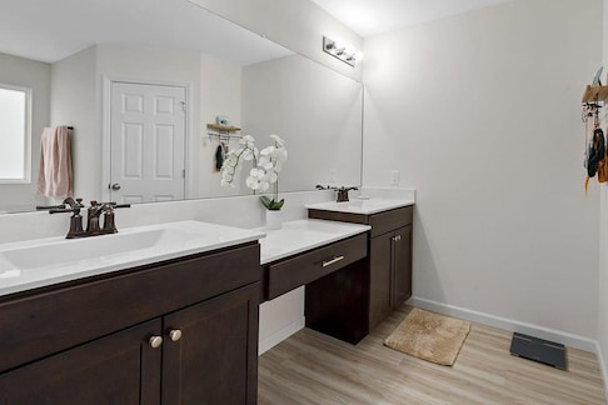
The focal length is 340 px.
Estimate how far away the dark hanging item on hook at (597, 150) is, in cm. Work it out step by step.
Opposite edges: (601, 128), (591, 178)
True size ≈ 28.1 cm
Size in pixels = sqrt((601 - 591)^2 + (178 - 128)^2) = 51 px
Depth = focal length * true size / size in pixels = 340 * 28.1 / 51 = 187.3 cm
